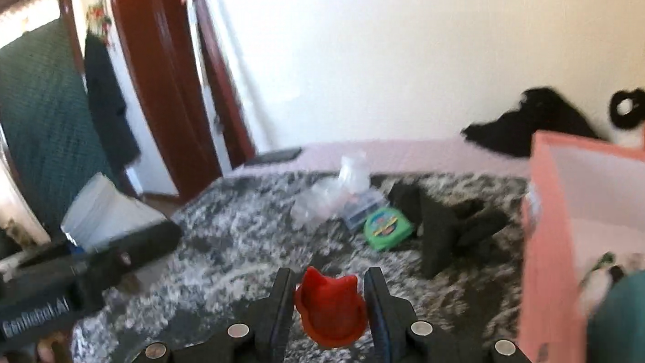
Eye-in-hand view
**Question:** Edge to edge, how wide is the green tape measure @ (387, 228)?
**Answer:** roughly 6.0 centimeters

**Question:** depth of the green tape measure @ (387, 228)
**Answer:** The green tape measure @ (387, 228) sits about 36.3 centimeters away.

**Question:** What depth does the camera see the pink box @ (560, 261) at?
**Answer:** Roughly 15.2 centimeters from the viewpoint.

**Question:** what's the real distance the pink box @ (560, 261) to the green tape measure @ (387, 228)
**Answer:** About 23.1 centimeters apart.

